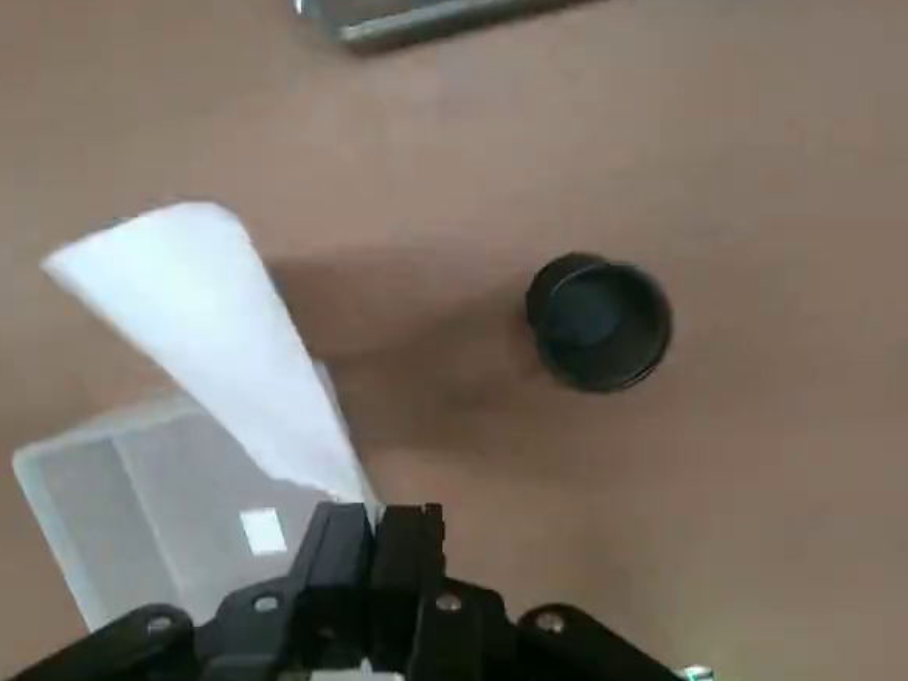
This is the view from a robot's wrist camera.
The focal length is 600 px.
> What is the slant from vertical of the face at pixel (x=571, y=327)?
roughly 88 deg
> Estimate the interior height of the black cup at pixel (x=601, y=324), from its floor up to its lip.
roughly 9.3cm
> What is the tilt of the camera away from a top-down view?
roughly 14 deg
